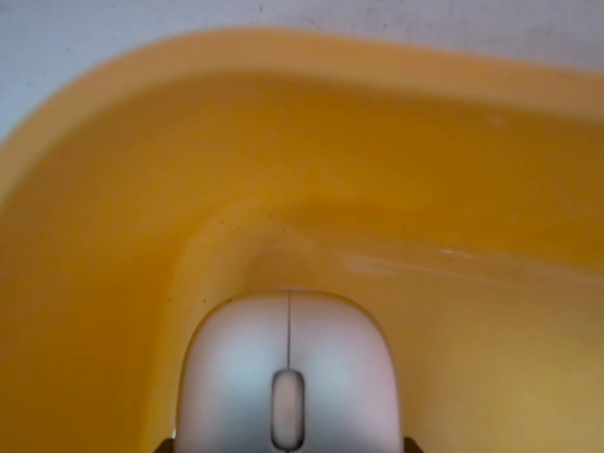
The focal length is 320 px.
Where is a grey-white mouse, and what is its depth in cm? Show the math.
Pixel: (287, 441)
Edge pixels: (177, 426), (400, 426)
Size in pixels = 400 - 177 = 223 px
Physical size: about 5.4 cm
Depth = focal length * physical size / size in pixels = 320 * 5.4 / 223 = 7.7 cm
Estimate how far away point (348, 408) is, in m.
0.077
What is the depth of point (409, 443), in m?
0.092
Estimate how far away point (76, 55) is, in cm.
11.5
